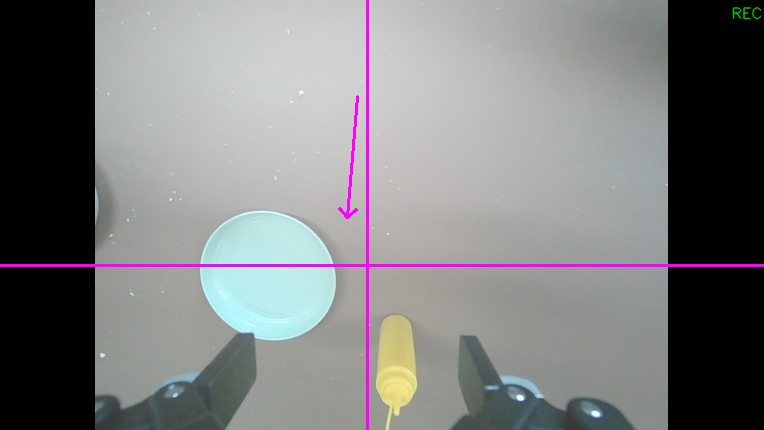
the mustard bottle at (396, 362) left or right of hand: right
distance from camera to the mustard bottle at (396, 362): 41.1 centimetres
